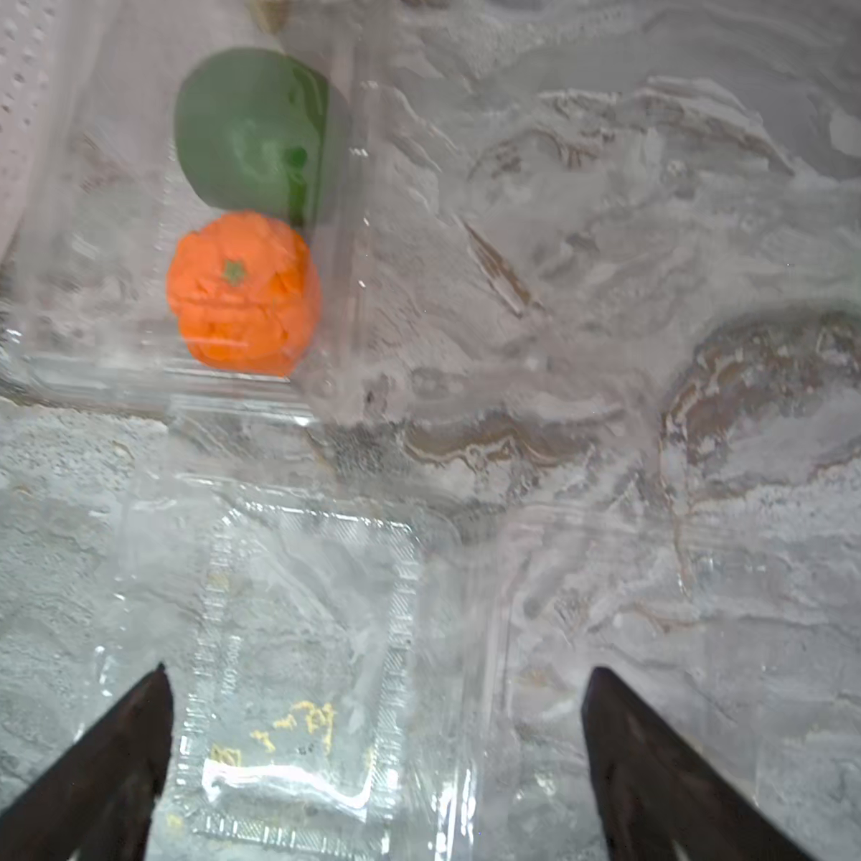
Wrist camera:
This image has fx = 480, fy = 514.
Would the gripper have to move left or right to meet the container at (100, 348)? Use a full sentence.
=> Aligning the TCP with the container at (100, 348) requires a shift to the left.
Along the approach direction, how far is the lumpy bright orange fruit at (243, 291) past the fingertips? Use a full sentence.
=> The gripper's remaining advance to be level with the lumpy bright orange fruit at (243, 291) is 13.0 cm.
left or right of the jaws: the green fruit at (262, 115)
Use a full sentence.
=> For alignment with the green fruit at (262, 115), the direction of travel is left.
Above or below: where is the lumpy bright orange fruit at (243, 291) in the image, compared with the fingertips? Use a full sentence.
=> In the image, the lumpy bright orange fruit at (243, 291) is above the fingertips.
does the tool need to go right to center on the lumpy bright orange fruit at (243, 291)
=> no
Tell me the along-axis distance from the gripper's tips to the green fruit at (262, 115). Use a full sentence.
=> Along the gripper's pointing direction, the green fruit at (262, 115) lies ahead of the fingertips by 15.4 cm.
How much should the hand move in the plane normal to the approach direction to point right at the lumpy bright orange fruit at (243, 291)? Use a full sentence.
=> Aligning the claw with the lumpy bright orange fruit at (243, 291) in the gripper's frame takes 5.2 cm left and 4.5 cm up.
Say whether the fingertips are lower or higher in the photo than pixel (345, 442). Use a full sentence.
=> The fingertips are lower in the photo.
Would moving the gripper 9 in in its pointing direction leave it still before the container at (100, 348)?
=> no
